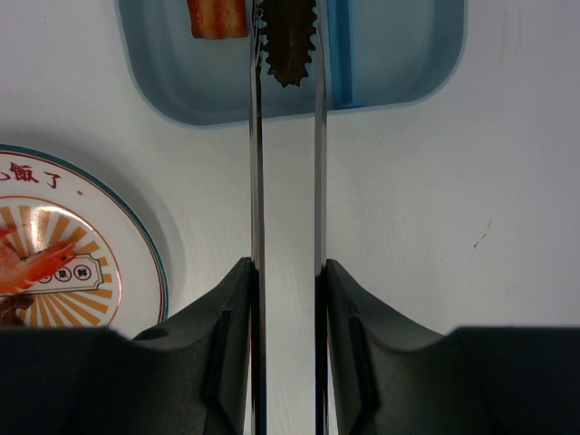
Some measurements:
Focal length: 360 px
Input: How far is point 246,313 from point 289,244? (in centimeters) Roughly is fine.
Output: About 18 centimetres.
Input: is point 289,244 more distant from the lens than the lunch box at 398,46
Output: Yes.
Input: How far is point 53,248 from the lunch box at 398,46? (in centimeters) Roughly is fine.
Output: About 28 centimetres.
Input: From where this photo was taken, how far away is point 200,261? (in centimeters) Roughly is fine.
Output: About 27 centimetres.
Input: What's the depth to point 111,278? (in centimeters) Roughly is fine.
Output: About 26 centimetres.
